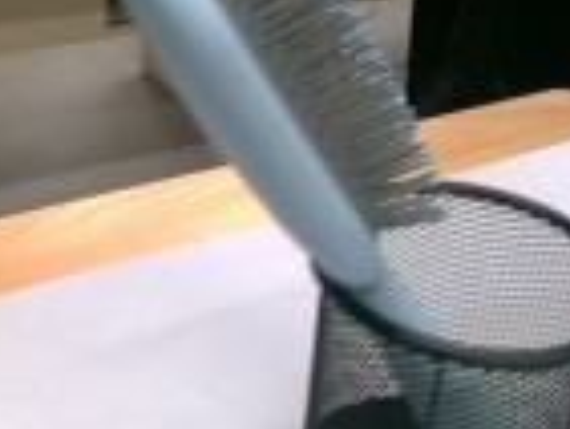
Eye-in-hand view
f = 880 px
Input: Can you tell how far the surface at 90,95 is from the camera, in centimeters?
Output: 209.6 centimeters or so.
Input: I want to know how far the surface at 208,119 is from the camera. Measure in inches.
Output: I'd say 7.5 inches.
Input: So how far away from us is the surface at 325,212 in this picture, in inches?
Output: 7.9 inches or so.
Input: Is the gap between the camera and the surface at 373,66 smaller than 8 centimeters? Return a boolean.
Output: false
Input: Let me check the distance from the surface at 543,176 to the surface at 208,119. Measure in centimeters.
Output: It's about 38.0 centimeters.
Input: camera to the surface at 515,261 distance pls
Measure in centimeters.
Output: 28.9 centimeters.
